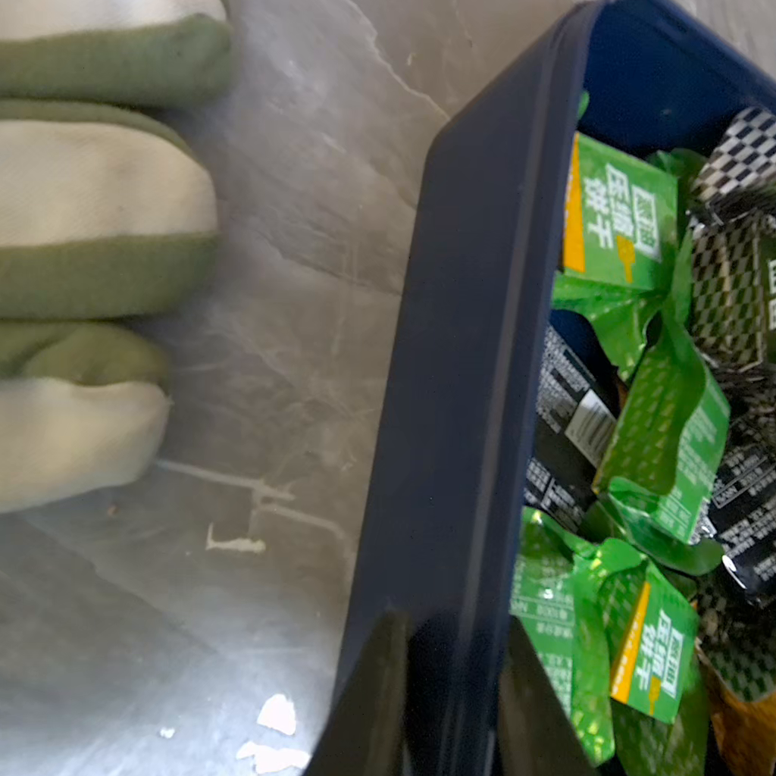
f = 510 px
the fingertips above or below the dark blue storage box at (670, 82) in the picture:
below
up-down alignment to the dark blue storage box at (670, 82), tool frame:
up by 8.8 cm
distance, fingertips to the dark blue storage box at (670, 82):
13.0 cm
